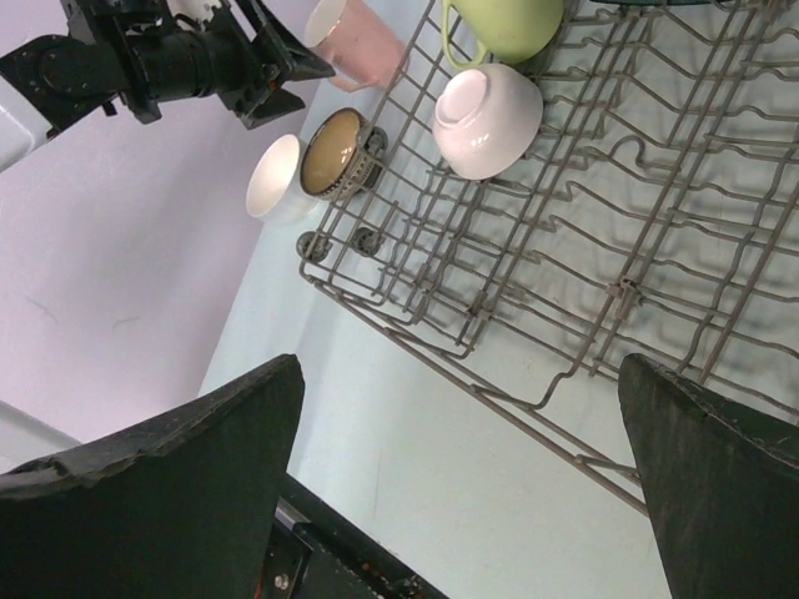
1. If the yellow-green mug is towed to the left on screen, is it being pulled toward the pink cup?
Yes
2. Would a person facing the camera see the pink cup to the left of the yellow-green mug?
No
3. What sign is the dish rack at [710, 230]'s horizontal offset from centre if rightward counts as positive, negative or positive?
Positive
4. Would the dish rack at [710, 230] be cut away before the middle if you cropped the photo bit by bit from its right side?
Yes
